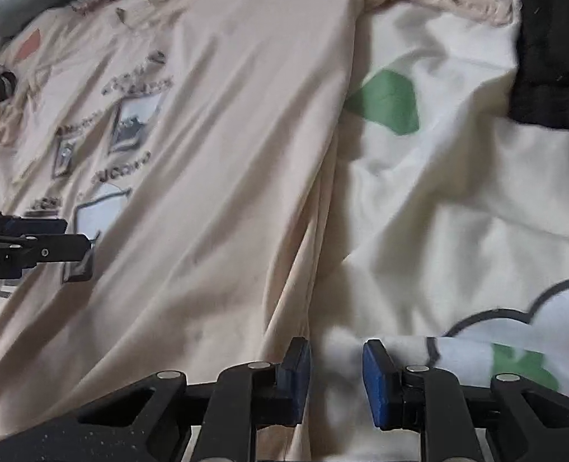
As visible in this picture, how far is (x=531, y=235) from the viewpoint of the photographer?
15.8 centimetres

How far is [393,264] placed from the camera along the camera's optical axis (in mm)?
180

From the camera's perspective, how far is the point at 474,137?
192mm

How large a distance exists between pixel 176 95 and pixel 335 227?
0.208m

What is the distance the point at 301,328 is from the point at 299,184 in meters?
0.078

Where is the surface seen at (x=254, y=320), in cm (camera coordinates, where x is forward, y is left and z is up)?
(19.9, 1.5, -4.3)

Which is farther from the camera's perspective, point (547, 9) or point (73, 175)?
point (73, 175)

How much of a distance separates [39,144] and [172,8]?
22.7 cm

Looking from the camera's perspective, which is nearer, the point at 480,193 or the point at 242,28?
the point at 480,193

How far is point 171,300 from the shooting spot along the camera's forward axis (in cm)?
22.8

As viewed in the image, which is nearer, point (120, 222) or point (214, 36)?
point (120, 222)

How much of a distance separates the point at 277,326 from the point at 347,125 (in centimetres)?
12.3

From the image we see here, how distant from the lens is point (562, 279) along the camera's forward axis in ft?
0.468

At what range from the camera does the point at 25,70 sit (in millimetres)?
611

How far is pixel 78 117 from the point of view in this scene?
41.4 centimetres

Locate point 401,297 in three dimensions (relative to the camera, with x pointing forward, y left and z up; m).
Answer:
(0.176, -0.051, -0.029)

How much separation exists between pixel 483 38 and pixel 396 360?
0.668 ft

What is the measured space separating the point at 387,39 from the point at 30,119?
495 millimetres

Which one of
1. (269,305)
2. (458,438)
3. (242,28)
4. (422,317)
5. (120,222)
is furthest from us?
(242,28)

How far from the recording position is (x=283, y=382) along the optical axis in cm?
9.2

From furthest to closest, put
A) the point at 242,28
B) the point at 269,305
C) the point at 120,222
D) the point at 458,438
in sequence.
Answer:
the point at 242,28, the point at 120,222, the point at 269,305, the point at 458,438

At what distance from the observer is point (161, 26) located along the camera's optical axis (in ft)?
1.414

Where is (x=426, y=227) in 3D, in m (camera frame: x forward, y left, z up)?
(0.180, -0.063, 0.002)
